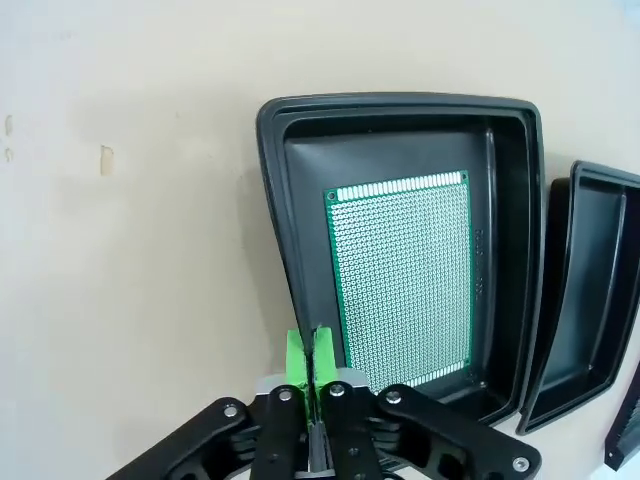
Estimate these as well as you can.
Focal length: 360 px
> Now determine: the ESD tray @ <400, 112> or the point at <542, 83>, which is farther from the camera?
The point at <542, 83>
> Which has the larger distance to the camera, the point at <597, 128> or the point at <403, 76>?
The point at <597, 128>
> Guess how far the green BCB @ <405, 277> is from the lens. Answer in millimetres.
173 millimetres
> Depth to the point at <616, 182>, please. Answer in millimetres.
180 millimetres
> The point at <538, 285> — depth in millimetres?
167 millimetres
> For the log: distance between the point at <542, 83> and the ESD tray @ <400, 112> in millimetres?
130 millimetres
